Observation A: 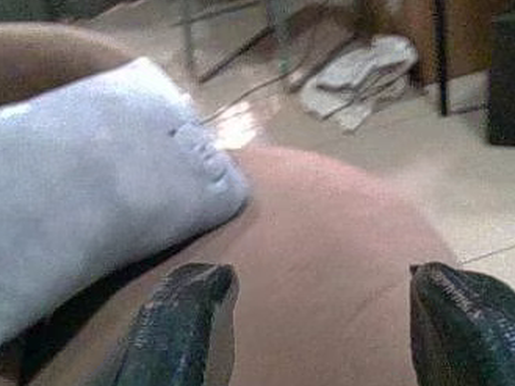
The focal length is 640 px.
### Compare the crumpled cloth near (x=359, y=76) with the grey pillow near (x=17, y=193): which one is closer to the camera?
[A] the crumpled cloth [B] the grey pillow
B

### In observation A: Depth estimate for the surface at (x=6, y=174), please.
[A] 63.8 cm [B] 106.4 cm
A

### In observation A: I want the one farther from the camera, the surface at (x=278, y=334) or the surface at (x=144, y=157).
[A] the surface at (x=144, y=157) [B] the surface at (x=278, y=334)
A

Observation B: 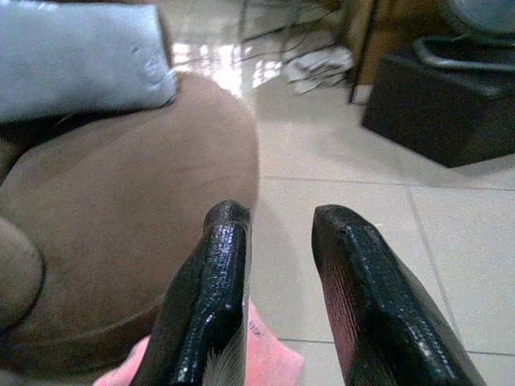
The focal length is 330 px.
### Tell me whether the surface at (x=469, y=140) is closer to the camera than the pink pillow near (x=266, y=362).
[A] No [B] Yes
A

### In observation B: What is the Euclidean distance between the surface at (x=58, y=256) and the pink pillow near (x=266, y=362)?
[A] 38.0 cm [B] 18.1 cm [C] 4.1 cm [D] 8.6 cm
A

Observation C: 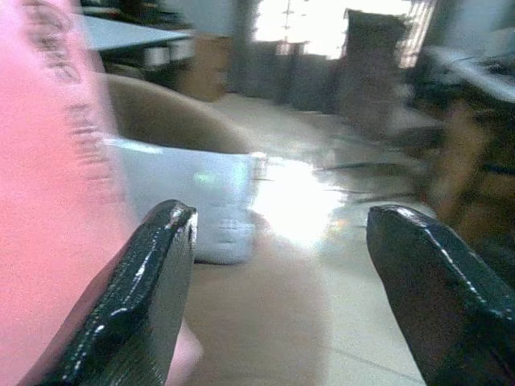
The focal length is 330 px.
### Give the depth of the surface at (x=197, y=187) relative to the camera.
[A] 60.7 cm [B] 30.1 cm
A

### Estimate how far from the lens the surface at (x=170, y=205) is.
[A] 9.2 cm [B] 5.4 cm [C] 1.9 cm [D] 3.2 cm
A

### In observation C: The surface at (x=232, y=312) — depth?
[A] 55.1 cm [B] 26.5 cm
A

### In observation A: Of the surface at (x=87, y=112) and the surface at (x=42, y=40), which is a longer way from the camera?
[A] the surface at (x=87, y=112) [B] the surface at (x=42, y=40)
B

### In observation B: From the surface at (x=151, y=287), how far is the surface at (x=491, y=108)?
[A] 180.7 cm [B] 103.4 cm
B

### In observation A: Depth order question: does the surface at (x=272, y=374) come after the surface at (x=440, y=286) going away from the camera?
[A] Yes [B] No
A

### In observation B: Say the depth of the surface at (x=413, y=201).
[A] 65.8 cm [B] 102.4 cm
B

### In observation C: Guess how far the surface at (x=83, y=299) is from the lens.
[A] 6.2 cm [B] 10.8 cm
A

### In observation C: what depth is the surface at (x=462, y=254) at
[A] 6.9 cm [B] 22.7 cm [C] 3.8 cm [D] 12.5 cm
A

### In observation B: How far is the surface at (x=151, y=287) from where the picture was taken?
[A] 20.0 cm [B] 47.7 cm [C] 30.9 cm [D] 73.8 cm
B

